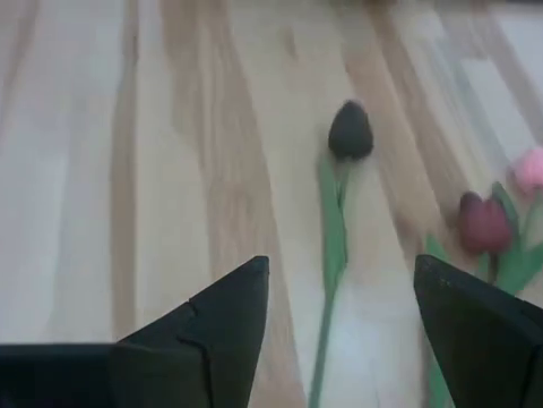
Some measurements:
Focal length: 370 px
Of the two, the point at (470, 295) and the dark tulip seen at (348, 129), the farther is the dark tulip seen at (348, 129).
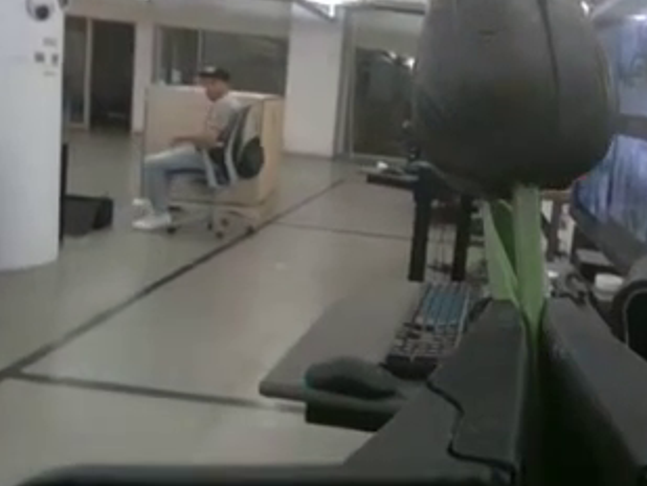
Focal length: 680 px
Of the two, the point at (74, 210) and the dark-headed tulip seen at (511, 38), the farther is the point at (74, 210).
